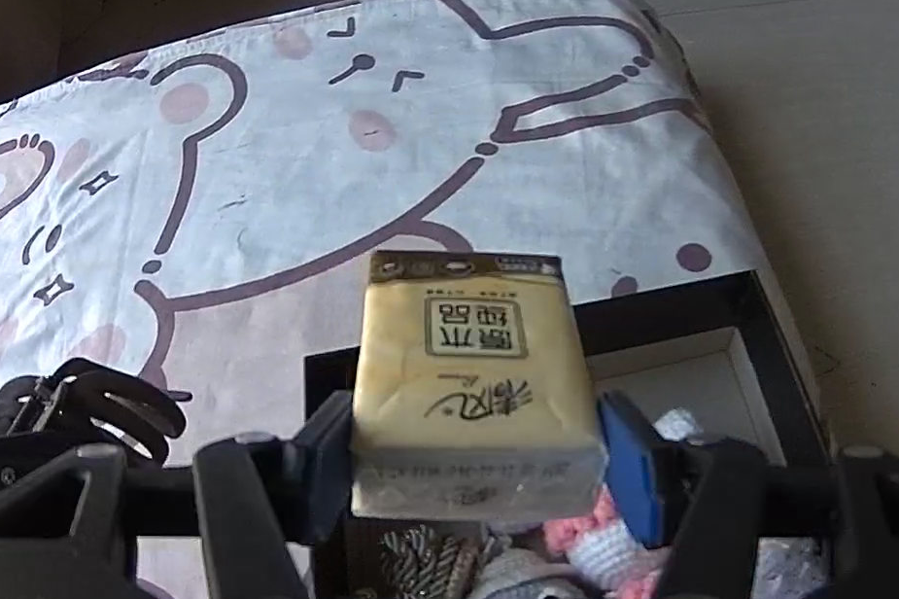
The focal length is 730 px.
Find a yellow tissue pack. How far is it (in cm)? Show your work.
Location: (472, 399)
Opposite edges: (356, 384), (592, 390)
Span in pixels = sqrt((592 - 356)**2 + (390 - 384)**2) = 236 px
Actual span ~ 4.5 cm
Depth = focal length * actual span / span in pixels = 730 * 4.5 / 236 = 13.9 cm
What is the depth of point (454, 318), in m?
0.149
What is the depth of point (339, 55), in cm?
54.9
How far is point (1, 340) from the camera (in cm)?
42.0
